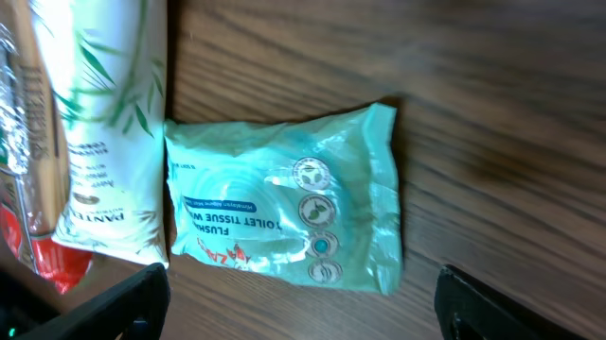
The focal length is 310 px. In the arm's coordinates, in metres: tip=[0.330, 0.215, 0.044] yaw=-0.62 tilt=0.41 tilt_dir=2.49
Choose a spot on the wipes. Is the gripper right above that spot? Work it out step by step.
Wipes: at (283, 222)
Going straight down, the gripper lands at: (332, 227)
Error right in the picture ≈ -0.020 m
Error up in the picture ≈ -0.001 m
Picture right, in the arm's axes = (cos(yaw), sin(yaw)) = (cos(-0.62), sin(-0.62)) = (0.814, -0.581)
Picture up, in the arm's axes = (-sin(yaw), cos(yaw)) = (0.581, 0.814)
Move = error right × picture right + error up × picture up = -0.020 × (0.814, -0.581) + (-0.001) × (0.581, 0.814) = (-0.017, 0.011) m
Target = tip + move = (0.330, 0.215) + (-0.017, 0.011) = (0.313, 0.226) m
Length of the move = √((-0.017)² + 0.011²) = 0.02025 m
Lined up (within 0.02 m)? 0.02025 ≥ 0.02, so no
